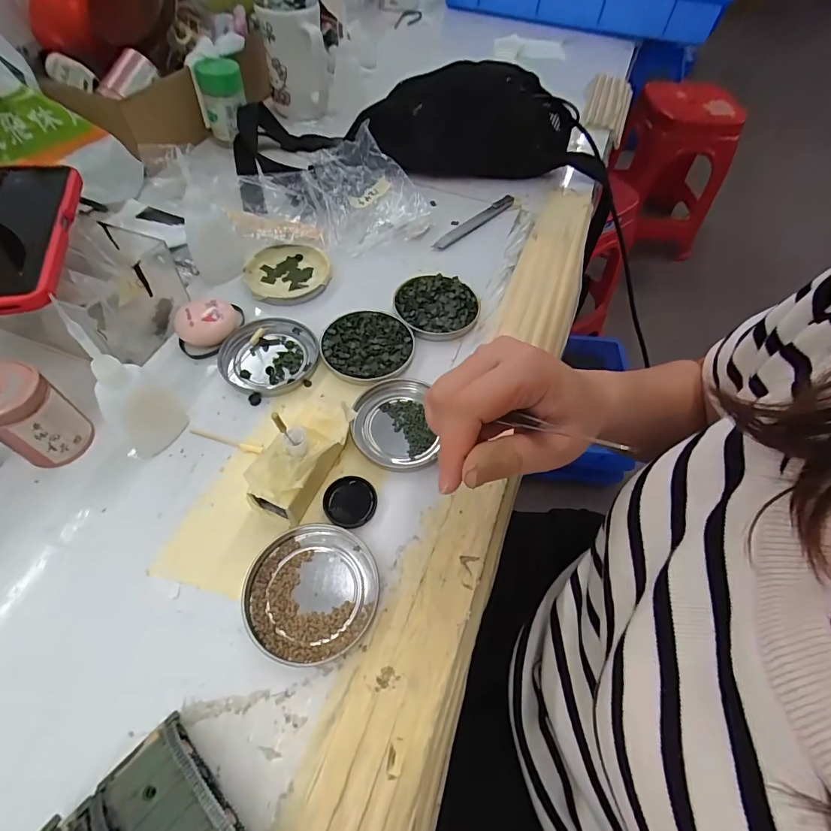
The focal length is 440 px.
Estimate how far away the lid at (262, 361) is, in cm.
36.9
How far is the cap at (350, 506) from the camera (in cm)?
30.3
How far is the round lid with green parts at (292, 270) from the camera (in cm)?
42.6
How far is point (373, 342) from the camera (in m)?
0.374
